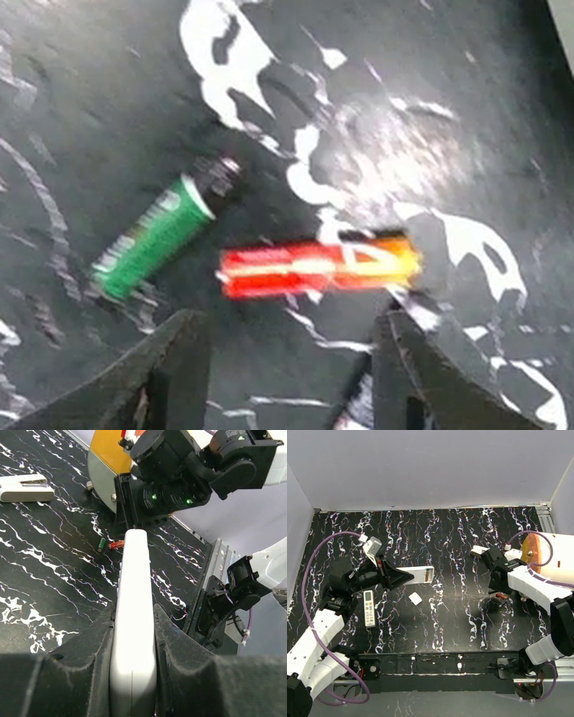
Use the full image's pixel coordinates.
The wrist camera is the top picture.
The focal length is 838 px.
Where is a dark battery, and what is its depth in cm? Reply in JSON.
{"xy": [353, 423], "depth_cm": 20.9}
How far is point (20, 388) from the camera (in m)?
0.194
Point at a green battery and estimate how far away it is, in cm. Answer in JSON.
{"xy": [157, 237], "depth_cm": 18.0}
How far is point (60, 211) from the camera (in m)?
0.183
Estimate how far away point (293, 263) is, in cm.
18.4
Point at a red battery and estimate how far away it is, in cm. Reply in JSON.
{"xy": [314, 267], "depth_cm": 18.4}
